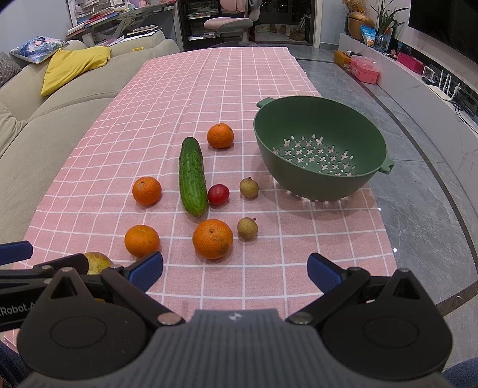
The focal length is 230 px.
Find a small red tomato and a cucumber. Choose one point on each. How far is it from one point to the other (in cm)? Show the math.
Small red tomato: pixel (218, 194), depth ≈ 30.2 cm
Cucumber: pixel (193, 192), depth ≈ 28.8 cm
Difference across the image ≈ 3.1 cm
Depth difference = 30.2 - 28.8 = 1.4 cm
Total distance = √(difference across the image² + depth difference²) = √(3.1² + 1.4²) = 3.4 cm
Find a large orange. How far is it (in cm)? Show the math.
Pixel: (213, 237)
Edges: (195, 229), (231, 249)
Apparent size = √((231 - 195)² + (249 - 229)²) = 41 px
Real size ≈ 4.6 cm
Distance = focal length × real size / apparent size = 230 × 4.6 / 41 = 25.8 cm
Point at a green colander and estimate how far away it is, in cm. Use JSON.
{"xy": [322, 150], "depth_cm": 37.9}
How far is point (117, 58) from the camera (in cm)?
98.8
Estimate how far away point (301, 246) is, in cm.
27.1
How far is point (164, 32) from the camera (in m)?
2.085
